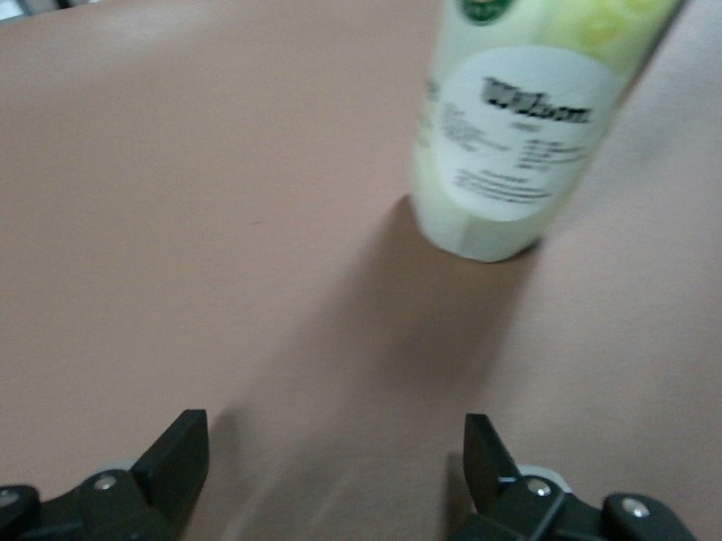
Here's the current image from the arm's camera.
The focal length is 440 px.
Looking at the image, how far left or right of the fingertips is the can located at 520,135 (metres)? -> right: 0.062
